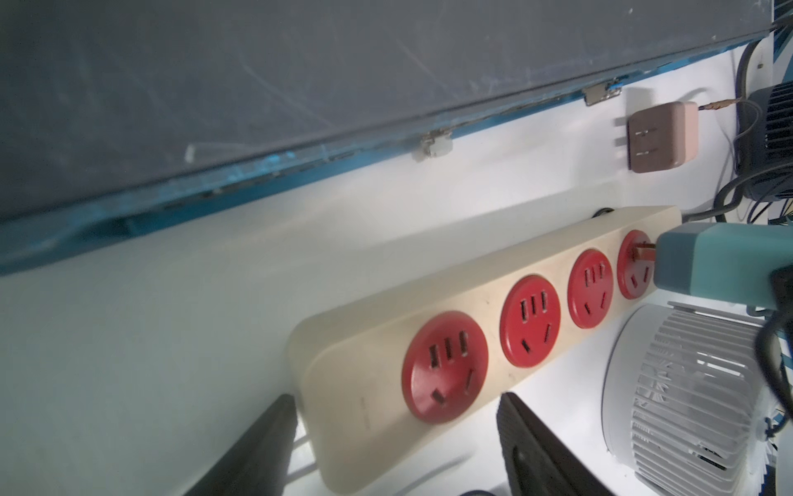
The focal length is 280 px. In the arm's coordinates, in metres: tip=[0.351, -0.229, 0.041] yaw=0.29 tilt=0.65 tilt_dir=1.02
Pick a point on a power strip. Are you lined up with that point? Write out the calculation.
Power strip: at (364, 352)
Spot straight below the gripper: (396, 403)
Error right in the image ≈ -0.013 m
Error up in the image ≈ 0.020 m
Image right, in the arm's axes = (cos(yaw), sin(yaw)) = (cos(0.29), sin(0.29)) = (0.958, 0.286)
Image up, in the arm's axes = (-sin(yaw), cos(yaw)) = (-0.286, 0.958)
Move = error right × image right + error up × image up = -0.013 × (0.958, 0.286) + 0.020 × (-0.286, 0.958) = (-0.018, 0.015) m
New position = tip + move = (0.351, -0.229) + (-0.018, 0.015) = (0.333, -0.214) m
Length of the move = √((-0.018)² + 0.015²) = 0.023 m
Lined up (within 0.02 m)? 0.023 ≥ 0.02, so no
